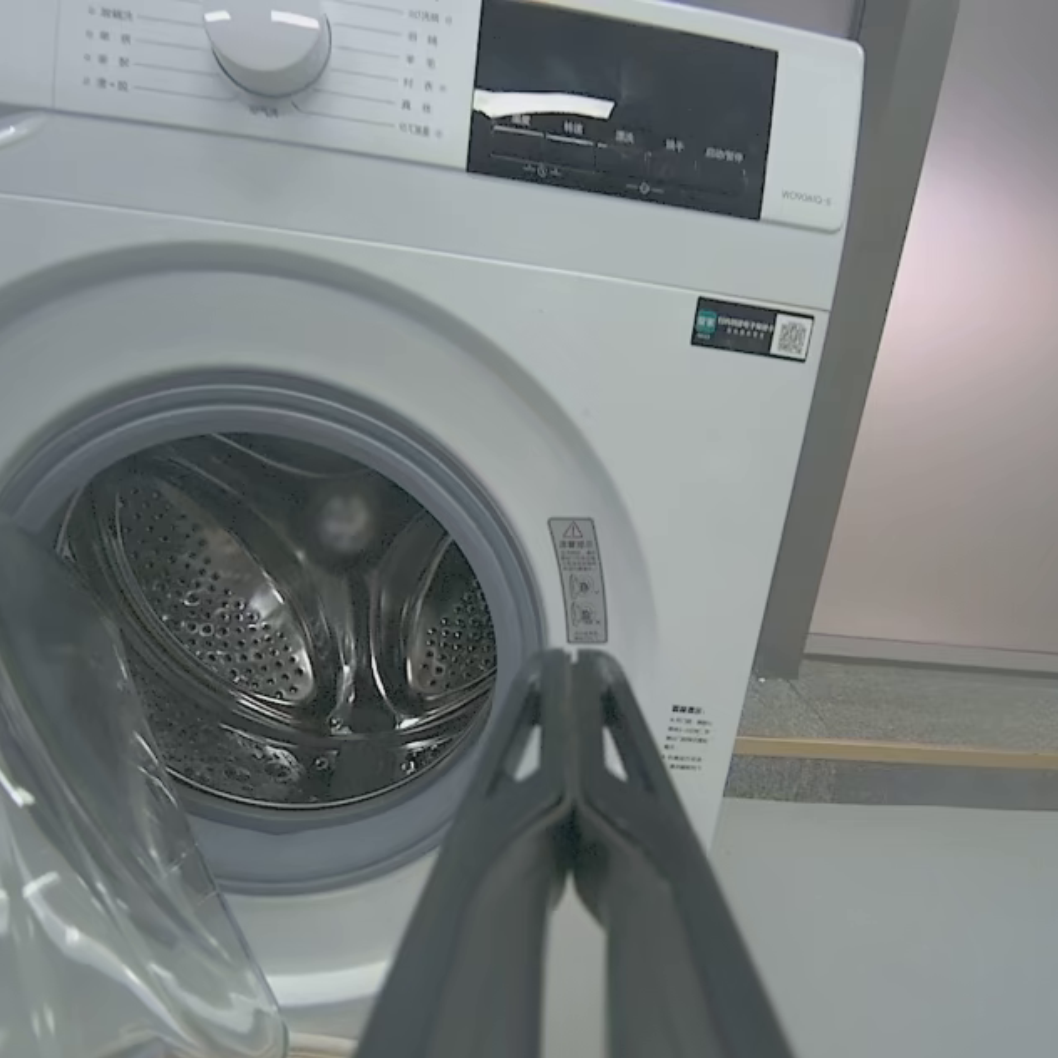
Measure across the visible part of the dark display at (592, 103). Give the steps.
Actual size ≈ 14.9 cm
Edge pixels: (476, 84), (768, 133)
Size in pixels = √((768 - 476)² + (133 - 84)²) = 296 px
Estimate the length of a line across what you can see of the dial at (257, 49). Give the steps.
Actual size ≈ 5.3 cm
Edge pixels: (211, 49), (330, 49)
Size in pixels = 330 - 211 = 119 px
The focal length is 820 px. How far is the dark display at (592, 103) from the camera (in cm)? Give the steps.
Distance = focal length · actual size / size in pixels = 820 · 14.9 / 296 = 41.3 cm
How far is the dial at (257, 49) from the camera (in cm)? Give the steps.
Distance = focal length · actual size / size in pixels = 820 · 5.3 / 119 = 36.5 cm
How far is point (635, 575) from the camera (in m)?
0.491
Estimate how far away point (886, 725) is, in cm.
142.5
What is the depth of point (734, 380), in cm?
45.4
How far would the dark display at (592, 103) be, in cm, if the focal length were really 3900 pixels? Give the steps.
Distance = focal length · actual size / size in pixels = 3900 · 14.9 / 296 = 196.3 cm
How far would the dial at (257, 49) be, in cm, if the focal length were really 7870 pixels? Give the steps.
Distance = focal length · actual size / size in pixels = 7870 · 5.3 / 119 = 350.5 cm
